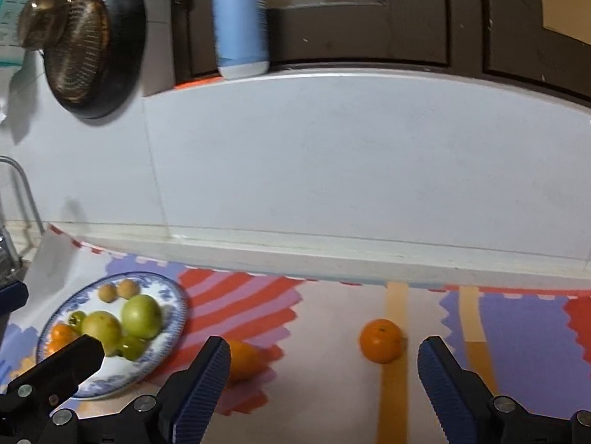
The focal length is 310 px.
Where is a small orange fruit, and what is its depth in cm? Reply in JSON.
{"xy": [380, 337], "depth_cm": 27.0}
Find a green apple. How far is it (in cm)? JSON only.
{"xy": [142, 321], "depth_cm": 28.1}
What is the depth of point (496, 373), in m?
0.255
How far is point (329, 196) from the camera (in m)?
0.341
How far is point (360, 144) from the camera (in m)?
0.303
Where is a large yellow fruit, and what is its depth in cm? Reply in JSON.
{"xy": [100, 325], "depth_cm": 25.6}
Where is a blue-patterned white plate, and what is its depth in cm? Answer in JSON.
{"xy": [117, 374], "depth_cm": 24.7}
